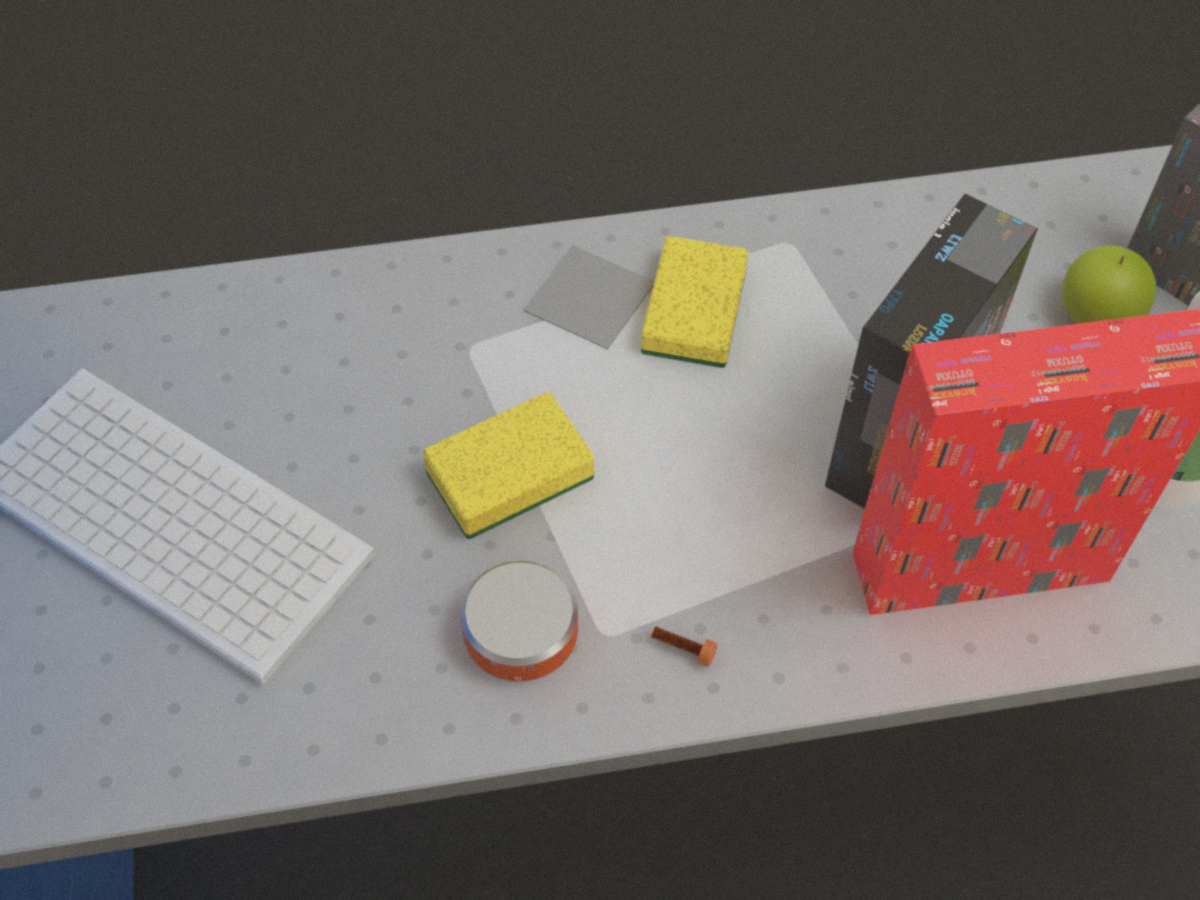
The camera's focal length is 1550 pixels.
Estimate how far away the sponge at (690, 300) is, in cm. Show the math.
Actual size ≈ 7.2 cm
Endpoints: (652, 292), (737, 310)
Apparent size = sqrt((737 - 652)^2 + (310 - 292)^2) = 87 px
Depth = focal length * actual size / apparent size = 1550 * 7.2 / 87 = 128.3 cm
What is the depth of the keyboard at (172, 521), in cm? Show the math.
Actual size ≈ 13.2 cm
Endpoints: (125, 592), (218, 453)
Apparent size = sqrt((218 - 125)^2 + (592 - 453)^2) = 167 px
Depth = focal length * actual size / apparent size = 1550 * 13.2 / 167 = 122.5 cm
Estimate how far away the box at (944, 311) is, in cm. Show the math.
Actual size ≈ 22.5 cm
Endpoints: (830, 462), (1016, 218)
Apparent size = sqrt((1016 - 830)^2 + (462 - 218)^2) = 307 px
Depth = focal length * actual size / apparent size = 1550 * 22.5 / 307 = 113.6 cm
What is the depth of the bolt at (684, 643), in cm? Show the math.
Actual size ≈ 4.9 cm
Endpoints: (653, 631), (714, 655)
Apparent size = sqrt((714 - 653)^2 + (655 - 631)^2) = 66 px
Depth = focal length * actual size / apparent size = 1550 * 4.9 / 66 = 115.1 cm
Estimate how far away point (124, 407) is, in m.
1.236
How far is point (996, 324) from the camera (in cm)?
115.7
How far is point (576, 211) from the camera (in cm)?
218.3
